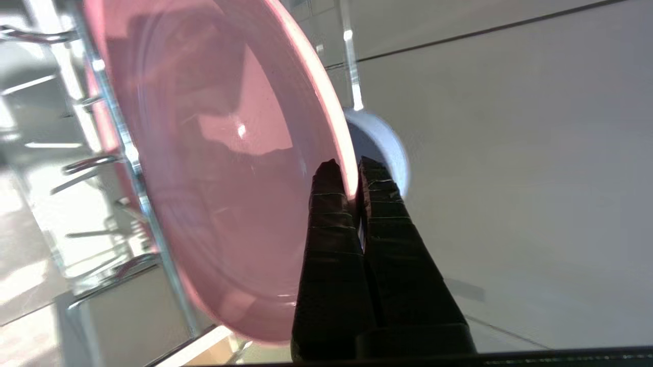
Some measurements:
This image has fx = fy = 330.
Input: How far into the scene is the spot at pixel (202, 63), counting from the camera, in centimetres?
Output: 15.6 cm.
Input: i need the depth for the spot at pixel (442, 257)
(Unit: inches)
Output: 15.0 in.
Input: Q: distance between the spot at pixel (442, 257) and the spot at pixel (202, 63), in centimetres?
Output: 32.6 cm.
